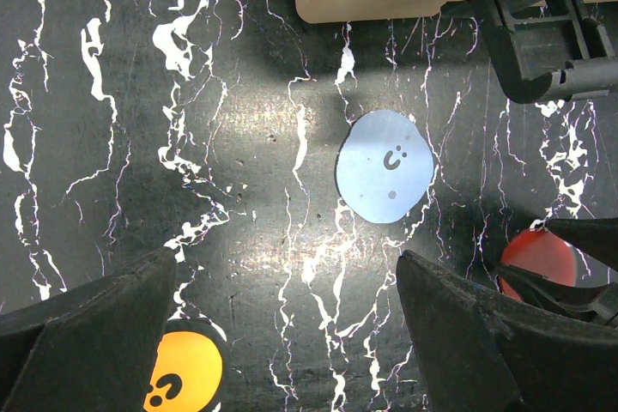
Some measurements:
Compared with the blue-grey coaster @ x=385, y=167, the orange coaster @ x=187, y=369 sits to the left in the photo.
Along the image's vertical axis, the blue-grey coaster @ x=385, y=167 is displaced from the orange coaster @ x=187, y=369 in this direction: up.
